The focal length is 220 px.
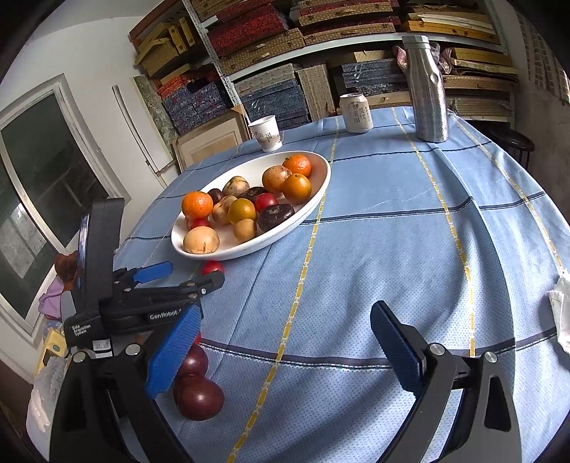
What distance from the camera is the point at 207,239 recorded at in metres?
0.253

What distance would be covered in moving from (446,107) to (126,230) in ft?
5.286

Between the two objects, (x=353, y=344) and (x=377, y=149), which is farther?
(x=377, y=149)

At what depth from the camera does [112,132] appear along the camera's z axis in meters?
0.978

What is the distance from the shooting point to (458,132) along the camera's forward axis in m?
0.298

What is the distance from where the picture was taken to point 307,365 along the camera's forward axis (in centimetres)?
14.7

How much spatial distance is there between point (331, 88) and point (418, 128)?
105.0 centimetres

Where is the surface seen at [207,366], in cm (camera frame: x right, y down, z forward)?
(-7.0, 11.0, 16.4)

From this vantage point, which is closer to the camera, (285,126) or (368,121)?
(368,121)

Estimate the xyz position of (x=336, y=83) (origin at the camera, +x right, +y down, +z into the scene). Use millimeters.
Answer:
(312, -991, 1072)

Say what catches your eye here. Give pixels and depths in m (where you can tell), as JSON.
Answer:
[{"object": "steel bottle", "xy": [428, 89], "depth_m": 0.250}, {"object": "red tomato", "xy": [213, 267]}, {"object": "white tissue", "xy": [561, 310]}, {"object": "paper cup", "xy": [267, 134], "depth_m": 0.489}, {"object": "white plate", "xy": [285, 232], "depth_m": 0.231}, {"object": "drink can", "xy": [355, 112], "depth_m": 0.393}]

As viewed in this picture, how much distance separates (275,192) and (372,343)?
0.223 metres

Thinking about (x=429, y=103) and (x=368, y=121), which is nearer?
(x=429, y=103)

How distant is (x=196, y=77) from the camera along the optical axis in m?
1.253

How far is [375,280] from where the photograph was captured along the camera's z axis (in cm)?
18.0

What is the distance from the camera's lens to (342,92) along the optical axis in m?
1.106

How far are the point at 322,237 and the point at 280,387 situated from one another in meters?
0.159

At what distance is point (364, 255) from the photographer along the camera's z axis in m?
0.203
